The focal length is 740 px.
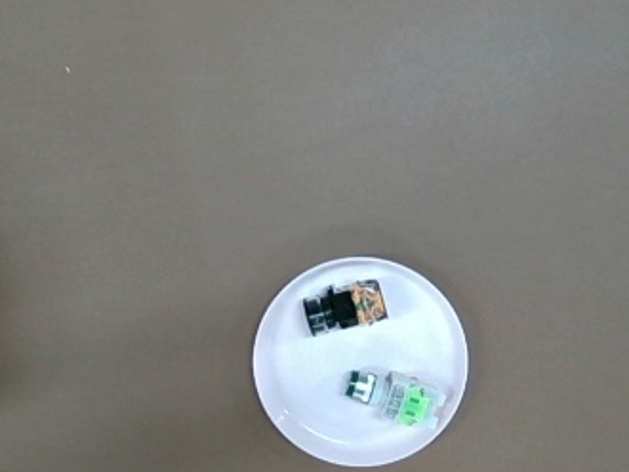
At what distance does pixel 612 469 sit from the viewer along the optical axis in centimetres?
64.4

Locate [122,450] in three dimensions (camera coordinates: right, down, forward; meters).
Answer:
(-0.174, 0.196, 0.669)

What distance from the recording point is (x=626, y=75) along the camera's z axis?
0.617 metres

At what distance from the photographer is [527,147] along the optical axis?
626mm

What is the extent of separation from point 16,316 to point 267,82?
30.8 cm

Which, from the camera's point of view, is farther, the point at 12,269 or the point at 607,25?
the point at 12,269

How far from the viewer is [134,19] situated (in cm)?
63.7

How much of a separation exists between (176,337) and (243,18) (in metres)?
0.284

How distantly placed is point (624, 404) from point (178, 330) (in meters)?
0.399

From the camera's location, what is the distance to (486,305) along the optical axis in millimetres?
639

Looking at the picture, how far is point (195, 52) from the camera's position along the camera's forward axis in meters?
0.636

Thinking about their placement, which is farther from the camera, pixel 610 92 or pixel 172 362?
pixel 172 362

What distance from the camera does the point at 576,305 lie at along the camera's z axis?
2.082ft

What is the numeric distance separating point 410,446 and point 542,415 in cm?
12.0

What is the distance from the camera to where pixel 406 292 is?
0.634m

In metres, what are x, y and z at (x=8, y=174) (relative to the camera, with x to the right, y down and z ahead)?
(-0.270, -0.054, 0.654)

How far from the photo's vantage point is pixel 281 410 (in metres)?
0.642

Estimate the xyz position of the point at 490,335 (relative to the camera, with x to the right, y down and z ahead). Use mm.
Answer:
(154, 88, 641)

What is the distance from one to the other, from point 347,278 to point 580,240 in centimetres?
20.3

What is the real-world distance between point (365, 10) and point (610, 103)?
22.2cm
